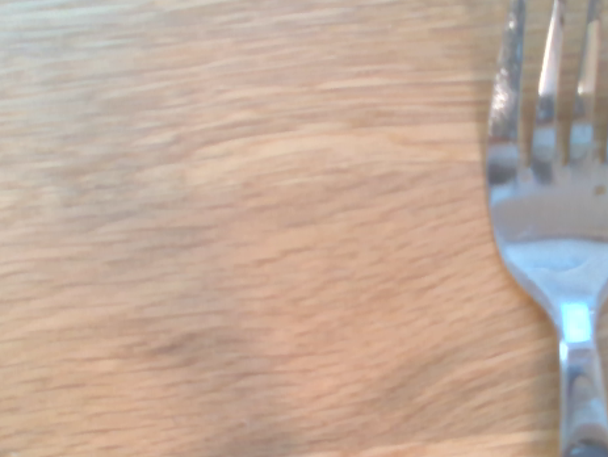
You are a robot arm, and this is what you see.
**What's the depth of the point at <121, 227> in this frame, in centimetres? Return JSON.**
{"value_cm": 13.8}

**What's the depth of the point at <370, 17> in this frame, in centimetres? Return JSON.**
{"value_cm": 14.3}

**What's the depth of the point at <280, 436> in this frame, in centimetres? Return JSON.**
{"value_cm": 13.4}

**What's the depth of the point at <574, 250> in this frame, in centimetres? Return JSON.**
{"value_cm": 13.4}

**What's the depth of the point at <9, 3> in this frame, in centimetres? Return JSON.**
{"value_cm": 14.1}

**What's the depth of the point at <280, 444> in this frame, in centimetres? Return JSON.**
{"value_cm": 13.4}

